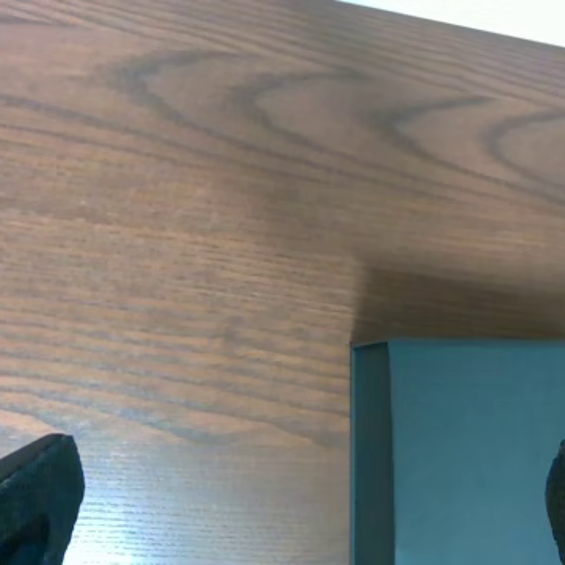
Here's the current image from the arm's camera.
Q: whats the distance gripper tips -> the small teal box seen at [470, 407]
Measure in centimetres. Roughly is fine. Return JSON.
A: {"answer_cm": 22}
